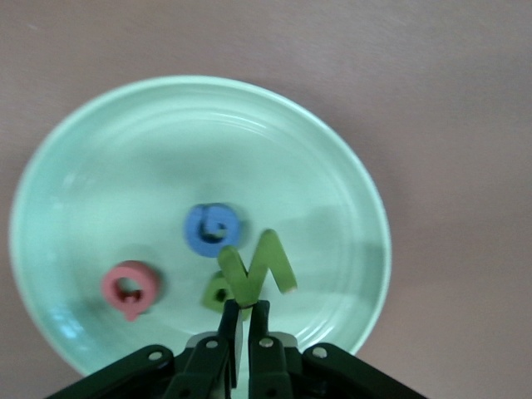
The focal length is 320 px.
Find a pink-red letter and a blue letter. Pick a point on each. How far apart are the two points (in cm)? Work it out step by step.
Pink-red letter: pixel (130, 287), depth ≈ 19.7 cm
Blue letter: pixel (212, 229), depth ≈ 18.3 cm
Gap across the image ≈ 6.5 cm
Depth gap = 19.7 - 18.3 = 1.4 cm
Total distance = √(gap across the image² + depth gap²) = √(6.5² + 1.4²) = 6.6 cm
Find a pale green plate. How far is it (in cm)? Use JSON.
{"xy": [199, 82], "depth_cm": 14.3}
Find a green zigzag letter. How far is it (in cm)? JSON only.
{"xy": [258, 270], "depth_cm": 15.9}
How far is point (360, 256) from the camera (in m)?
0.179
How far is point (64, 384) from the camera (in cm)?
22.5
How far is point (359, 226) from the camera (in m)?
0.173
